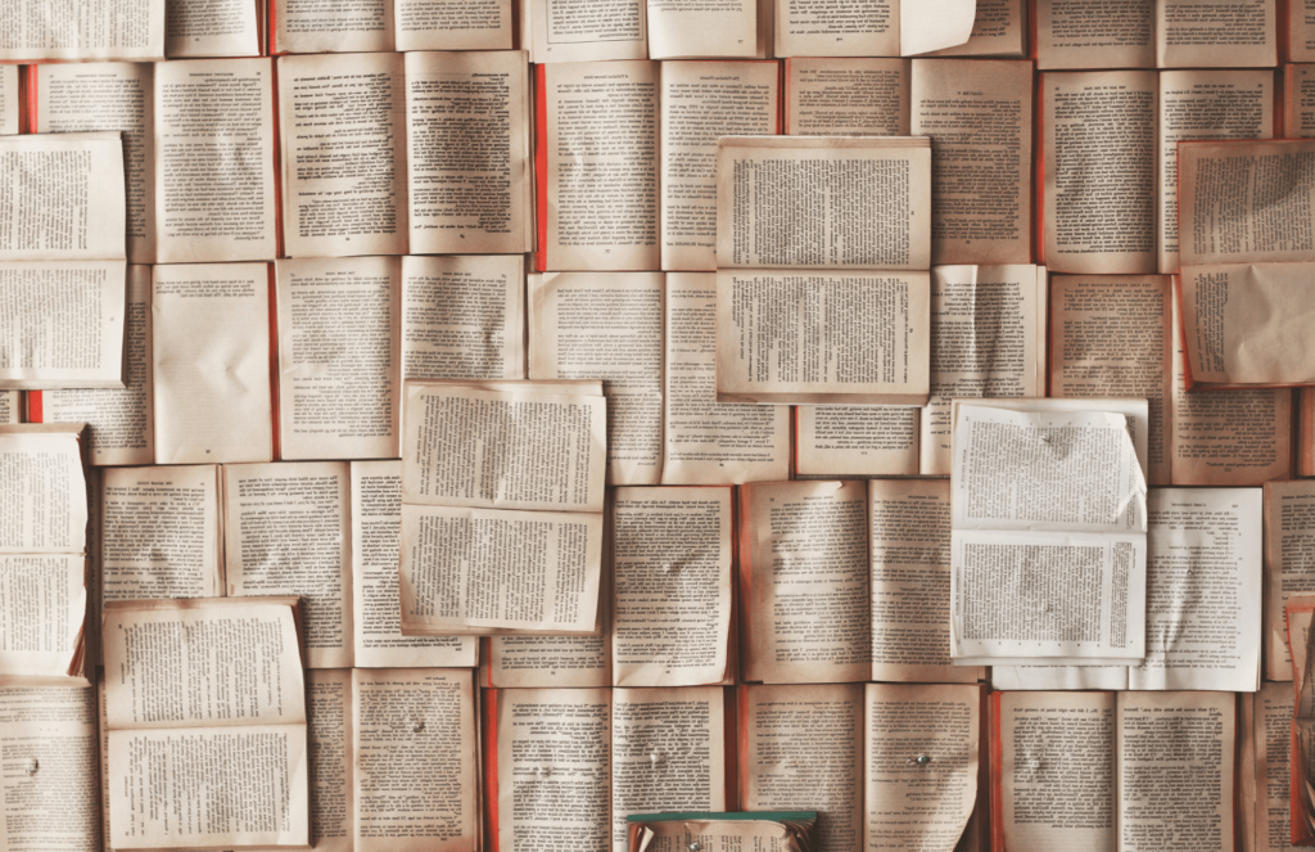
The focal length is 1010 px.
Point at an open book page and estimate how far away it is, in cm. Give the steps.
Location: (825, 202)
Edges: (717, 202), (930, 204)
Size in the image = sqrt((930 - 717)^2 + (204 - 202)^2) = 213 px
Actual size ≈ 18.2 cm
Depth = focal length * actual size / size in the image = 1010 * 18.2 / 213 = 86.3 cm
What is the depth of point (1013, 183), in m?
0.868
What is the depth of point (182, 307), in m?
0.878
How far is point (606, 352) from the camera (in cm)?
87.4
